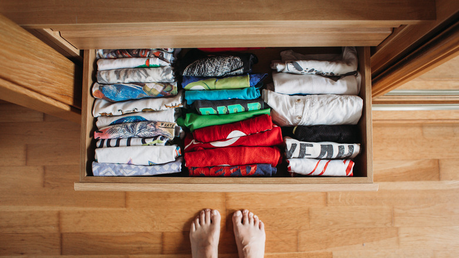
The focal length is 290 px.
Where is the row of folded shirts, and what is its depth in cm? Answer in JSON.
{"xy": [318, 111], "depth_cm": 75.8}
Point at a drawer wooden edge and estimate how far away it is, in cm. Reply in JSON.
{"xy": [229, 187], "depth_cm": 76.0}
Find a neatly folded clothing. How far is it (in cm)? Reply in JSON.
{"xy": [313, 109], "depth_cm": 75.6}
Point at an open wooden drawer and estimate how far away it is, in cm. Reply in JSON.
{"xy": [232, 183], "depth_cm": 75.7}
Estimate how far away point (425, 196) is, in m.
1.086
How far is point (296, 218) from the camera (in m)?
1.070
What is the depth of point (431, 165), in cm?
109.0
